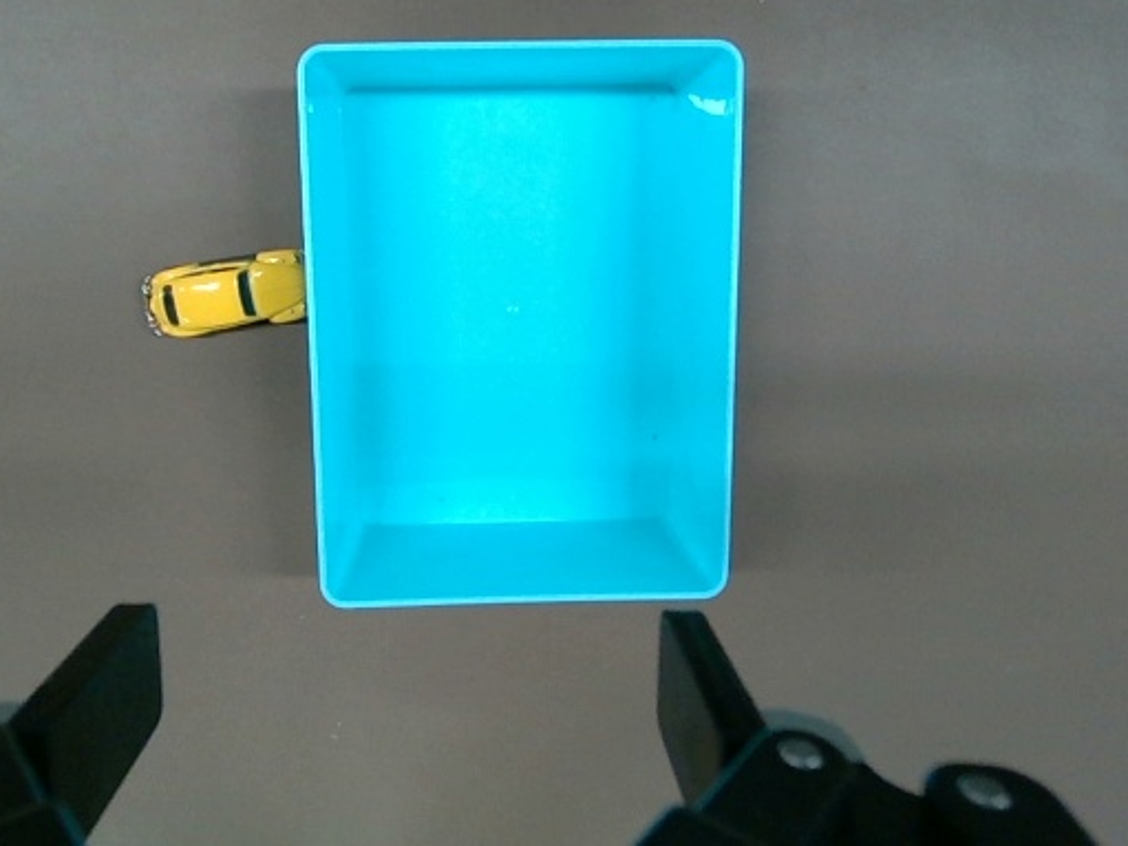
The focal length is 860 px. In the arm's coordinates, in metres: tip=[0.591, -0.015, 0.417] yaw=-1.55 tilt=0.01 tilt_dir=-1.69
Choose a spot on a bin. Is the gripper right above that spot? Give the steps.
Bin: at (513, 447)
Going straight down, the gripper lands at: (445, 337)
Offset right in the image ≈ 0.044 m
Offset up in the image ≈ -0.076 m
Image right, in the arm's axes = (cos(yaw), sin(yaw)) = (cos(-1.55), sin(-1.55)) = (0.021, -1.000)
Image up, in the arm's axes = (-sin(yaw), cos(yaw)) = (1.000, 0.021)
Move = offset right × image right + offset up × image up = 0.044 × (0.021, -1.000) + (-0.076) × (1.000, 0.021) = (-0.075, -0.046) m
New position = tip + move = (0.591, -0.015) + (-0.075, -0.046) = (0.516, -0.061) m
Distance to move = √((-0.075)² + (-0.046)²) = 0.088 m
Lined up (within 0.02 m)? 0.088 ≥ 0.02, so no
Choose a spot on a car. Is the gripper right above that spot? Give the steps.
Car: at (221, 297)
Going straight down, the gripper lands at: (445, 337)
Offset right in the image ≈ -0.138 m
Offset up in the image ≈ 0.032 m
Image right, in the arm's axes = (cos(yaw), sin(yaw)) = (cos(-1.55), sin(-1.55)) = (0.021, -1.000)
Image up, in the arm's axes = (-sin(yaw), cos(yaw)) = (1.000, 0.021)
Move = offset right × image right + offset up × image up = -0.138 × (0.021, -1.000) + 0.032 × (1.000, 0.021) = (0.029, 0.139) m
New position = tip + move = (0.591, -0.015) + (0.029, 0.139) = (0.620, 0.124) m
Distance to move = √(0.029² + 0.139²) = 0.142 m
Lined up (within 0.02 m)? 0.142 ≥ 0.02, so no
